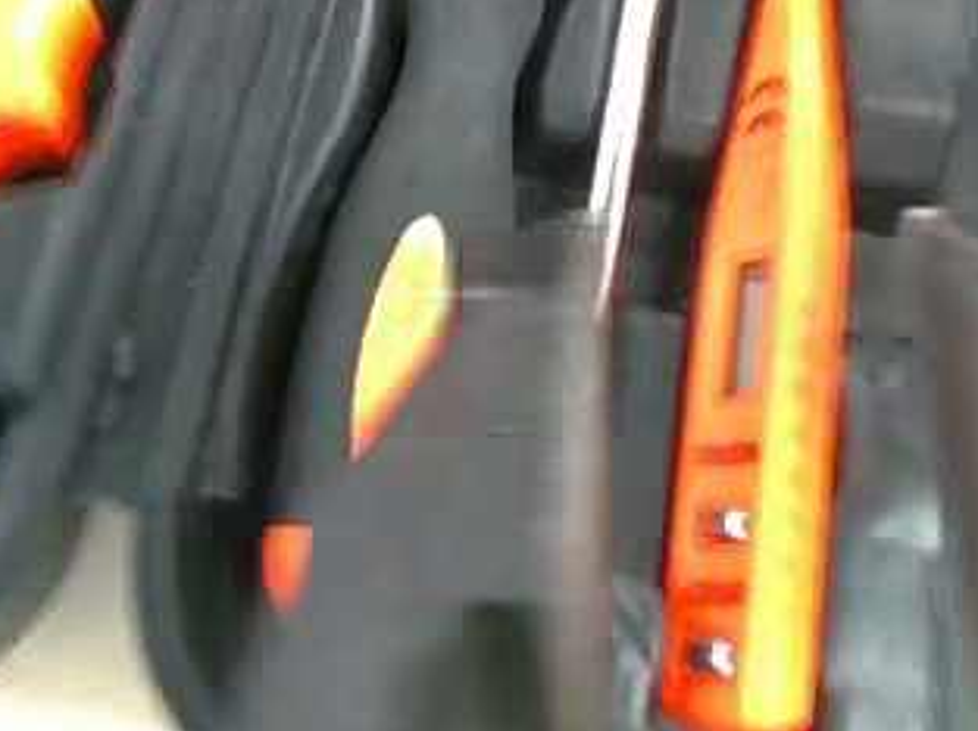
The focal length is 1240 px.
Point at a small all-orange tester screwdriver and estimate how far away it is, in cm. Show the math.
Location: (763, 388)
Opposite edges: (702, 274), (845, 285)
Span in pixels = √((845 − 702)² + (285 − 274)²) = 143 px
Actual span ≈ 1.8 cm
Distance = focal length × actual span ÷ span in pixels = 1240 × 1.8 ÷ 143 = 15.6 cm
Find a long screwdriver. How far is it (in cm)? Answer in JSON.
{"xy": [435, 173], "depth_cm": 14.7}
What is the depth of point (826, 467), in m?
0.141
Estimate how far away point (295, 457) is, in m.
0.133
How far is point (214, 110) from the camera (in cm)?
14.2
